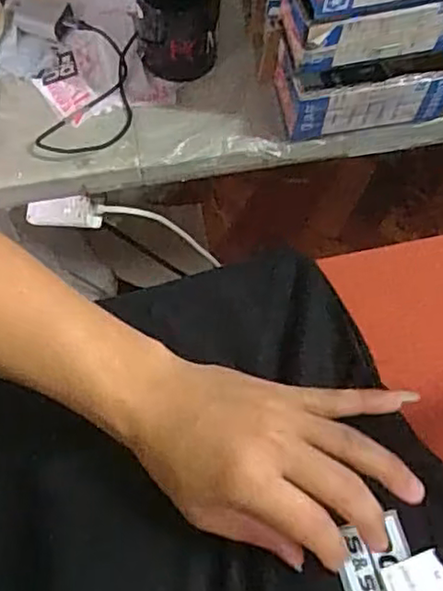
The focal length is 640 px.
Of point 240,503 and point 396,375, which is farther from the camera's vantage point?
point 396,375

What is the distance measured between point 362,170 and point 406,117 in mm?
816

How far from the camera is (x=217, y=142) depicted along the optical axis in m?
0.63

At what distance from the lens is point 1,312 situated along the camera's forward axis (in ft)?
1.10

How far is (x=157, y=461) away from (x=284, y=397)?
0.256 feet

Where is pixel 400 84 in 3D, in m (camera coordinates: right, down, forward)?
(0.161, -0.190, 0.564)

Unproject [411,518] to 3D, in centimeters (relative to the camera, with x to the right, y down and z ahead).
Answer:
(10.8, 12.7, 37.9)

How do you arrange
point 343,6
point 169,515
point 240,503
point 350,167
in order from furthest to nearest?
point 350,167, point 343,6, point 169,515, point 240,503

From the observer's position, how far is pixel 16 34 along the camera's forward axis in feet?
2.20

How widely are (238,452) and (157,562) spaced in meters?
0.11

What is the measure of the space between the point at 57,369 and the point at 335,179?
1.18 m

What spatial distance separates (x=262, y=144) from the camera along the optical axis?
0.63 meters

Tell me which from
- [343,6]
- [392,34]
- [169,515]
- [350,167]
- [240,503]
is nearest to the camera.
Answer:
[240,503]

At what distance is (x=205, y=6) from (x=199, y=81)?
9.6cm

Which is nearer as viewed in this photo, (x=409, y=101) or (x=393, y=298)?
(x=393, y=298)

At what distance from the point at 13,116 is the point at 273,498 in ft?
1.58

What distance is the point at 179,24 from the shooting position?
0.59m

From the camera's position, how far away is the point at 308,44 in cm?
50.2

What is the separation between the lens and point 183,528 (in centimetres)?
39.8

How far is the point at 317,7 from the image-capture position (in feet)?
1.53

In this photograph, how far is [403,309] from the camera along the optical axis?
0.43 metres

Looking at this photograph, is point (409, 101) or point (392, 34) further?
point (409, 101)

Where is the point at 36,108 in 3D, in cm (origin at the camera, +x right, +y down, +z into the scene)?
(-19.0, -19.2, 64.3)
